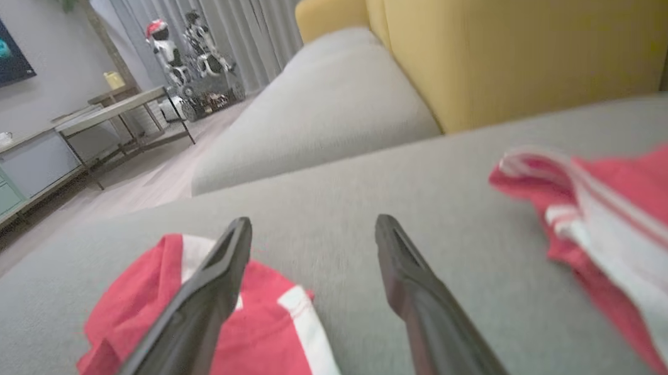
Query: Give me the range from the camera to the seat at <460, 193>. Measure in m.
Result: The distance from the camera to the seat at <460, 193> is 0.28 metres.
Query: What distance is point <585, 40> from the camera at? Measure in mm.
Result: The camera sees point <585, 40> at a depth of 457 millimetres.
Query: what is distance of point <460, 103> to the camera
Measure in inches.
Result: From the viewpoint of this photo, point <460, 103> is 22 inches away.
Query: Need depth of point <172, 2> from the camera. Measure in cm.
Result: In camera coordinates, point <172, 2> has a depth of 343 centimetres.
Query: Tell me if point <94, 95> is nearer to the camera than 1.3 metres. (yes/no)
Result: No
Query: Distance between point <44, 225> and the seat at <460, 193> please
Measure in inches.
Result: Point <44, 225> and the seat at <460, 193> are 100 inches apart.
